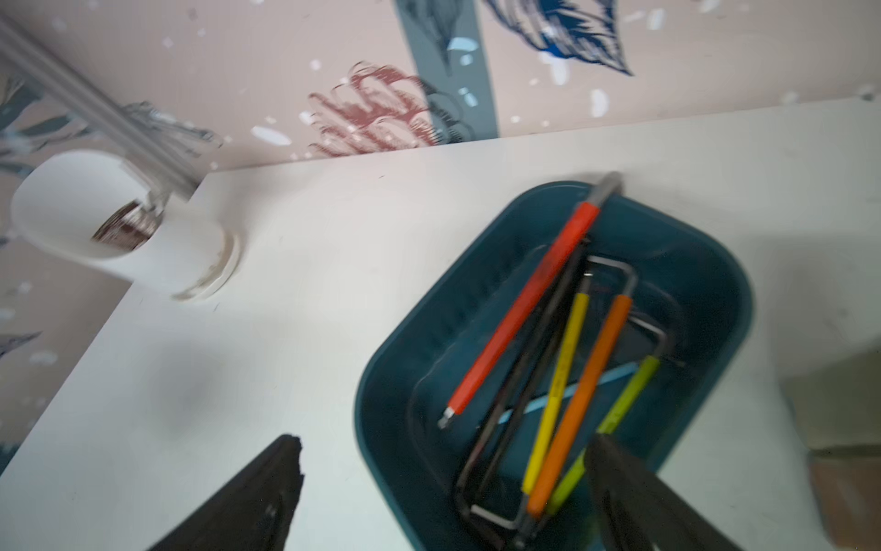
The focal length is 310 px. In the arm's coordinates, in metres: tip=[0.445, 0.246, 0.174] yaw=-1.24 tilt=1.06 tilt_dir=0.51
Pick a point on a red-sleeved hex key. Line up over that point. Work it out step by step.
Red-sleeved hex key: at (524, 314)
Where the gripper would land: (507, 470)
Gap right in the picture ≈ 0.028 m
Gap up in the picture ≈ 0.094 m
Picture right, in the arm's axes = (cos(yaw), sin(yaw)) = (cos(-1.24), sin(-1.24)) = (0.325, -0.946)
Picture up, in the arm's axes = (-sin(yaw), cos(yaw)) = (0.946, 0.325)
Move = gap right × picture right + gap up × picture up = 0.028 × (0.325, -0.946) + 0.094 × (0.946, 0.325) = (0.098, 0.004) m
Goal = tip + move = (0.445, 0.246) + (0.098, 0.004) = (0.543, 0.250) m
Distance to move = √(0.098² + 0.004²) = 0.098 m
Lined up already (within 0.02 m)? 0.098 ≥ 0.02, so no
